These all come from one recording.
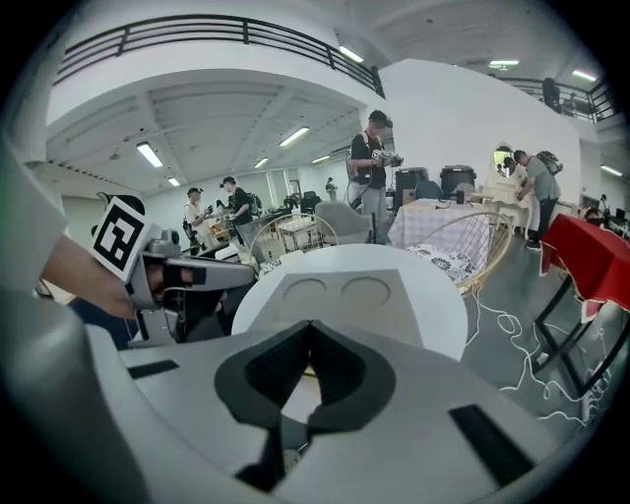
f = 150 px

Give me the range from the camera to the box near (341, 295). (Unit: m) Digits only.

0.24

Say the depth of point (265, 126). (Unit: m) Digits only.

2.67

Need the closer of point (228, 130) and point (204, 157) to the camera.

point (228, 130)

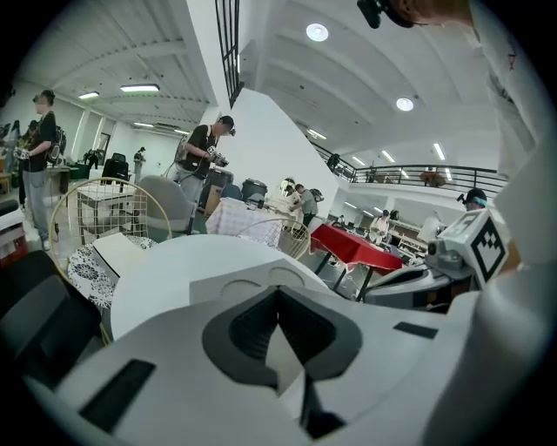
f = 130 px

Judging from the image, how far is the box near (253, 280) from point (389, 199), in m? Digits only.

5.44

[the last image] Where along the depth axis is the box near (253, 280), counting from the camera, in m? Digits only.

0.22

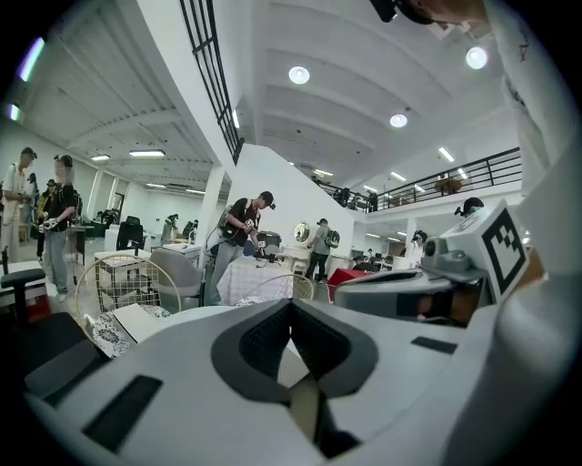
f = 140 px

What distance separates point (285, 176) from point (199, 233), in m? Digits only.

2.63

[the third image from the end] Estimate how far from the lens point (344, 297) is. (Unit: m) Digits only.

0.23

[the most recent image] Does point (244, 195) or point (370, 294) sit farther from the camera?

point (244, 195)

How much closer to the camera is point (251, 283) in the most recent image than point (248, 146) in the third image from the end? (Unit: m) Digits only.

2.21

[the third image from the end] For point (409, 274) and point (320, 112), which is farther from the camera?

point (320, 112)

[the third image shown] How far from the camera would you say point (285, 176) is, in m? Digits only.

3.70

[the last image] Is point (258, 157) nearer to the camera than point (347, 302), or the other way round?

point (347, 302)

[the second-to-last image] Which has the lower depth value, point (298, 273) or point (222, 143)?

point (298, 273)

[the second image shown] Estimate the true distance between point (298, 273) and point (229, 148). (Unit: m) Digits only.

3.71

